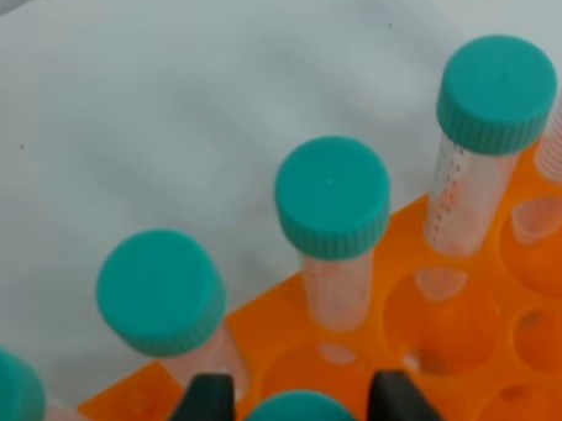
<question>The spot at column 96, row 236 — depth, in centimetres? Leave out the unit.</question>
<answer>26.2</answer>
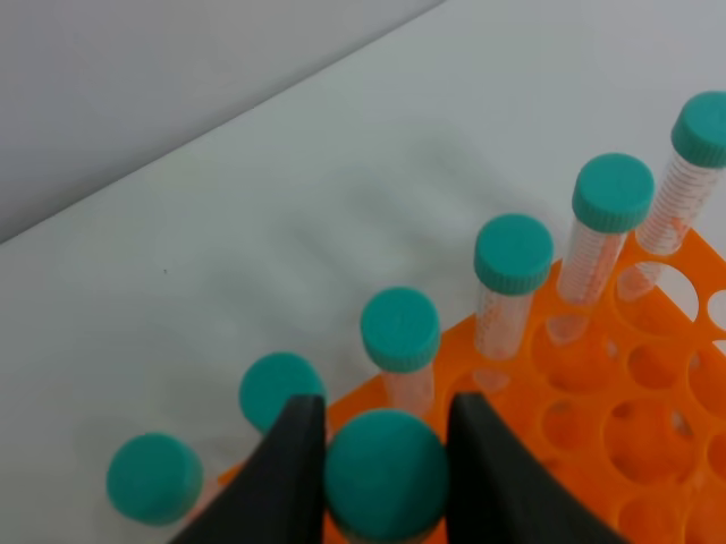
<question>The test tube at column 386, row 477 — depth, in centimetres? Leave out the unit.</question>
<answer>10.5</answer>
